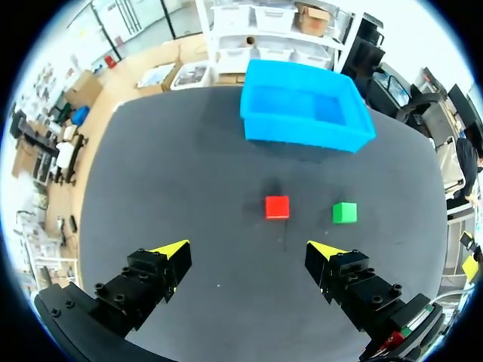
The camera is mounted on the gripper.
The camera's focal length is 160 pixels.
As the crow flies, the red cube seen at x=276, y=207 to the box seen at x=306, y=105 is 23.4 centimetres.
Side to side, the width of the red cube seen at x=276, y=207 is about 3.3 centimetres.
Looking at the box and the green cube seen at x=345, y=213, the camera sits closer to the green cube.
